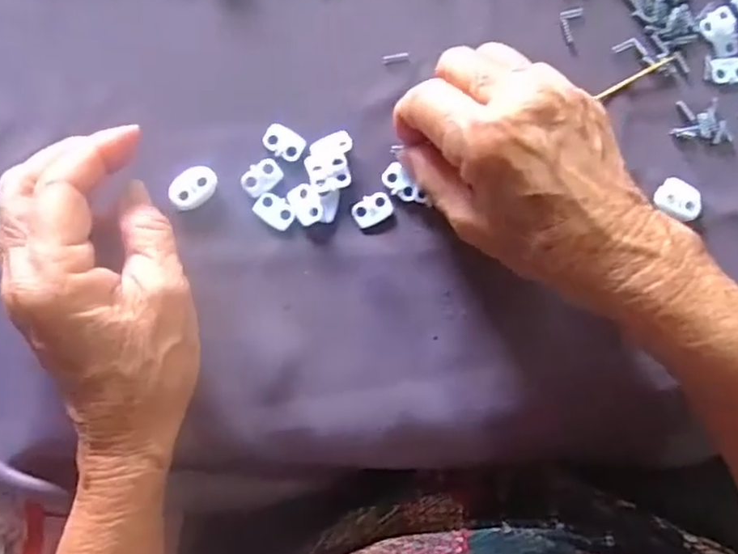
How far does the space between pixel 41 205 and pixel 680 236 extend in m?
0.241

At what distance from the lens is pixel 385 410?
303 mm

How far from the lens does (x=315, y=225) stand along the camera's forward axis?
0.989ft

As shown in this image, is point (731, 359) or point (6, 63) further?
point (6, 63)

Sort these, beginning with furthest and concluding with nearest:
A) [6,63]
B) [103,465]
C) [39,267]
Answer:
[6,63] > [103,465] > [39,267]

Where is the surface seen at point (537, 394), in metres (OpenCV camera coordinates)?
(0.080, 0.056, 0.313)

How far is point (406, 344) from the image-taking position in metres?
0.303

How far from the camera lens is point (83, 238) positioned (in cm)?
24.2

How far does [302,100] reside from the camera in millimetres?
302

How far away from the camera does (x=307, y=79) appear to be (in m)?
0.303

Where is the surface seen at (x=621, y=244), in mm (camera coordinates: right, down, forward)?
(92, -12, 238)

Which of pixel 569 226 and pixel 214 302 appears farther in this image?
pixel 214 302

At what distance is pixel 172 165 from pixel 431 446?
17.9 cm

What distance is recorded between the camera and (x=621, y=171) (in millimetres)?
256

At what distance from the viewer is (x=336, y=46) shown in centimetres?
30.5

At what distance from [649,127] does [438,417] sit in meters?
0.175

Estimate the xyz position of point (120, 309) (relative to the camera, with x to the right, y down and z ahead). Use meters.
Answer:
(-0.094, 0.012, 0.243)

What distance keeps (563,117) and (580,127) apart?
0.012 meters

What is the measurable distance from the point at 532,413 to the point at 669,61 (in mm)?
186

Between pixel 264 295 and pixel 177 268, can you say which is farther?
pixel 264 295

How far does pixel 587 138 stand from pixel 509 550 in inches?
7.69

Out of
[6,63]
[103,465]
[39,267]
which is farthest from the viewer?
[6,63]

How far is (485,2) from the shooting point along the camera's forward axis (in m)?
0.315
